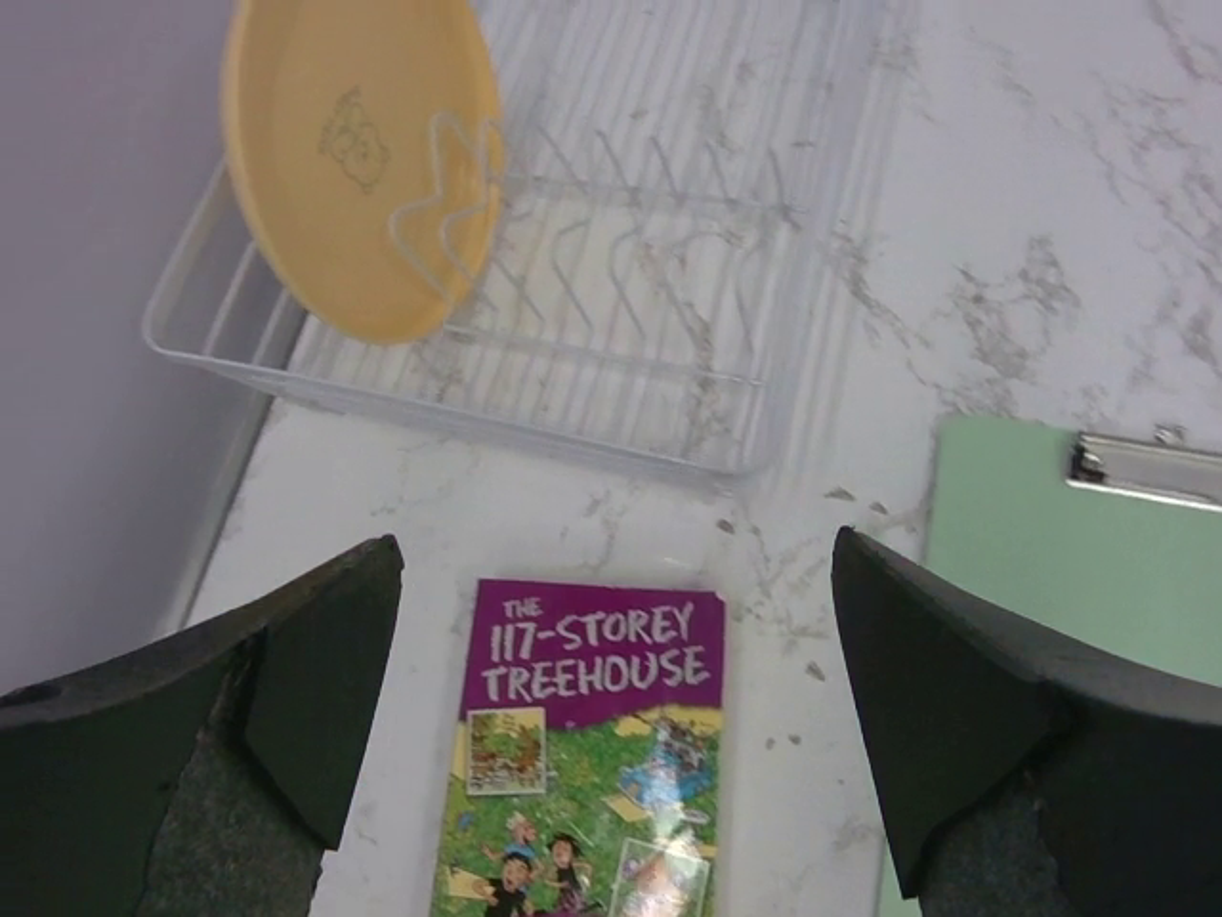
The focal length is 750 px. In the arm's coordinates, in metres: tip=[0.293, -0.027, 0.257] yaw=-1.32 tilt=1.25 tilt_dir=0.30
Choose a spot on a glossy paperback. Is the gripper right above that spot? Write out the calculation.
Glossy paperback: pixel (589, 755)
Where the gripper would land: (683, 667)
Error right in the picture ≈ -0.046 m
Error up in the picture ≈ -0.039 m
Picture right, in the arm's axes = (cos(yaw), sin(yaw)) = (cos(-1.32), sin(-1.32)) = (0.248, -0.969)
Picture up, in the arm's axes = (-sin(yaw), cos(yaw)) = (0.969, 0.248)
Move = error right · picture right + error up · picture up = -0.046 · (0.248, -0.969) + (-0.039) · (0.969, 0.248) = (-0.049, 0.035) m
Goal = tip + move = (0.293, -0.027) + (-0.049, 0.035) = (0.244, 0.008) m
Length of the move = √((-0.049)² + 0.035²) = 0.060 m
Lined up (within 0.02 m)? 0.060 ≥ 0.02, so no
